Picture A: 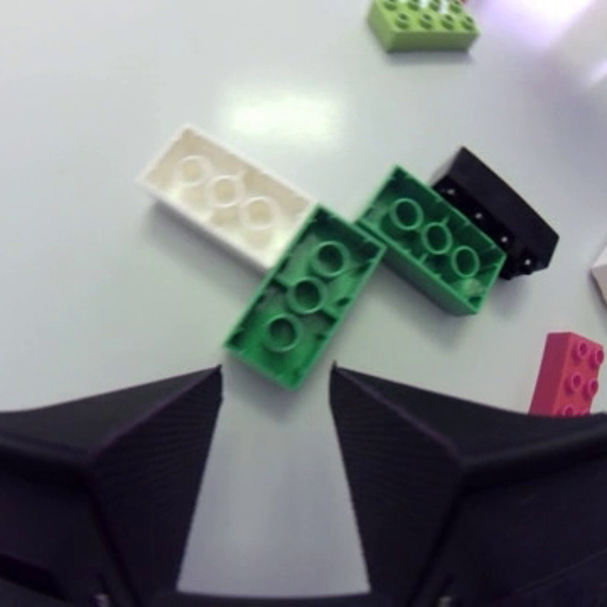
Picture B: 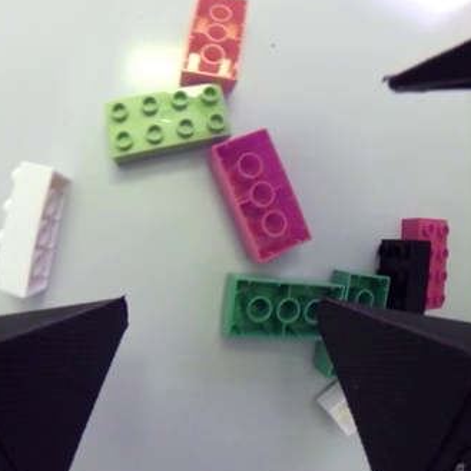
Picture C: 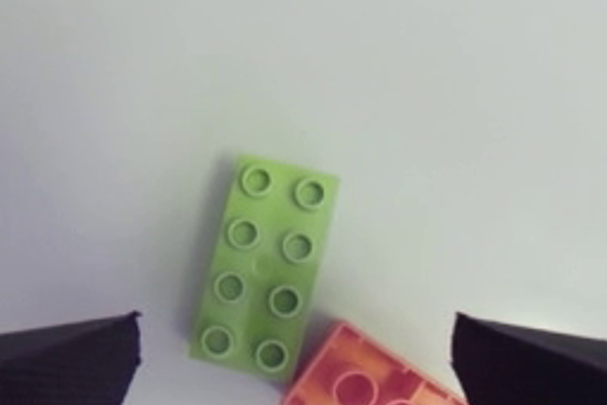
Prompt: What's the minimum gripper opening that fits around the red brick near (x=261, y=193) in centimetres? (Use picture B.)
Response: 3.5 cm

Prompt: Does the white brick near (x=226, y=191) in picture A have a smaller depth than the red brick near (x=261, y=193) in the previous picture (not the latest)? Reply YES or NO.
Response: YES

